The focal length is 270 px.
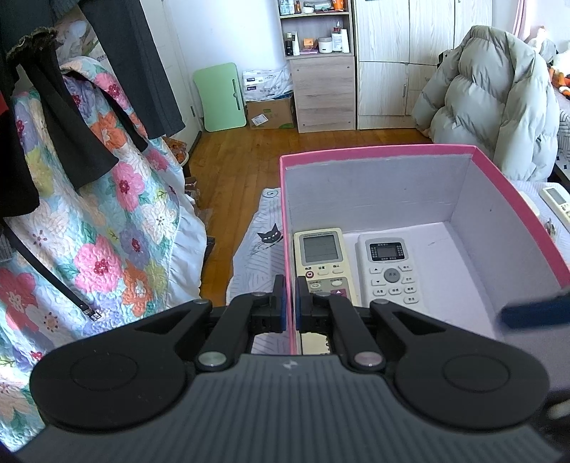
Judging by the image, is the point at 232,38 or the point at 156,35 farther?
the point at 232,38

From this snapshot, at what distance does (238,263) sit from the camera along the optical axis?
293 mm

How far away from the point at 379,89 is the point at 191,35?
1467mm

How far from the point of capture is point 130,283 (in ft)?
2.061

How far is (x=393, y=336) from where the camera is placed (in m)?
0.068

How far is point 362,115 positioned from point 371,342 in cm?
195.0

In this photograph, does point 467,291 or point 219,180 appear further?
point 219,180

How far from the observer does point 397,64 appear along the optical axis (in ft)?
4.768

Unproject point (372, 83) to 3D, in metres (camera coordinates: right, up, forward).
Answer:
(0.576, 0.928, 1.581)

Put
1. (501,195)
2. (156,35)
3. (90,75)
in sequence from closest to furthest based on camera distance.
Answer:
(501,195)
(90,75)
(156,35)

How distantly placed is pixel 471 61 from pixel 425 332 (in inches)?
40.70

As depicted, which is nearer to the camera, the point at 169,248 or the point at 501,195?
the point at 501,195

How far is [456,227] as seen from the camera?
26.3cm

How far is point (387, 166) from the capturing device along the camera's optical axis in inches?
8.79

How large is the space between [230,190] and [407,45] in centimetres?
149.8

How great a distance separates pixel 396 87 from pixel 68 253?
6.426 ft

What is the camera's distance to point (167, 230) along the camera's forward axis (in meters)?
0.887

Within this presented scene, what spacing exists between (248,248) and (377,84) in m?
1.733

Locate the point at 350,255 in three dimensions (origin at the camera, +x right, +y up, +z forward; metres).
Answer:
(0.063, -0.037, 0.264)

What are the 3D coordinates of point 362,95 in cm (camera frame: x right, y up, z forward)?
(52.3, 85.9, 165.8)

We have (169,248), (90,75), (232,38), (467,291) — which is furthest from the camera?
(232,38)

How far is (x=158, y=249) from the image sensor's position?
0.856 metres

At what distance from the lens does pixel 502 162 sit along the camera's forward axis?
0.568 m
